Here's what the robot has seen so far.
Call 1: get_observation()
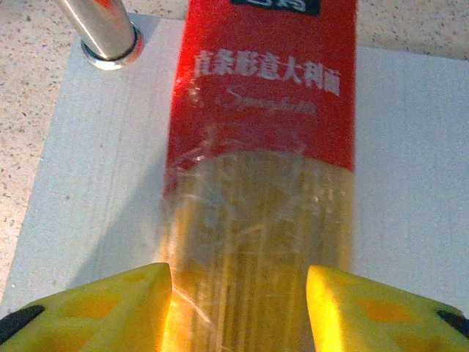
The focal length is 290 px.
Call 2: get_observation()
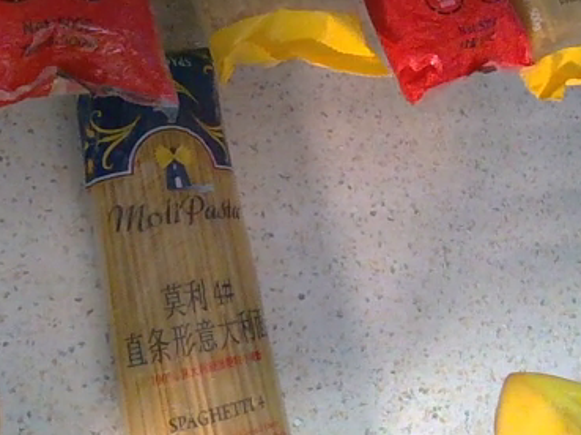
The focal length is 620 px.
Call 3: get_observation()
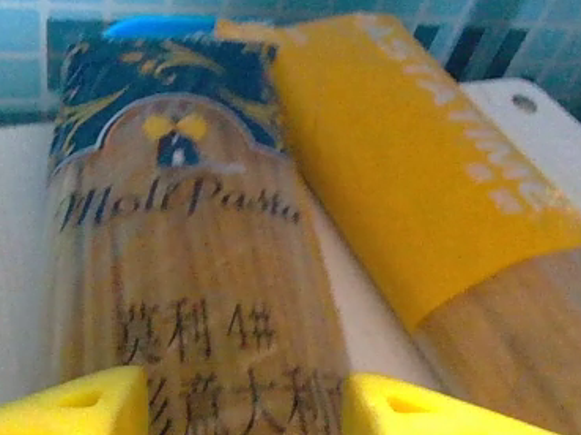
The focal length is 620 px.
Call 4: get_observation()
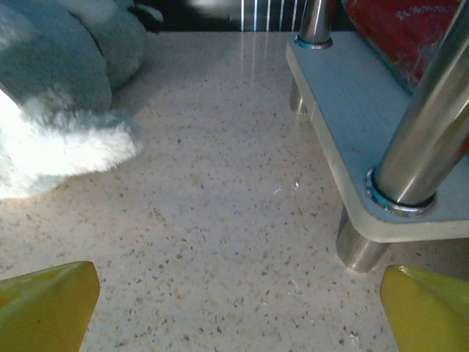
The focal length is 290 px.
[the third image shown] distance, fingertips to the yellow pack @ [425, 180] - 4.7 inches.
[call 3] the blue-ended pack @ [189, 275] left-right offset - 0.5 inches left.
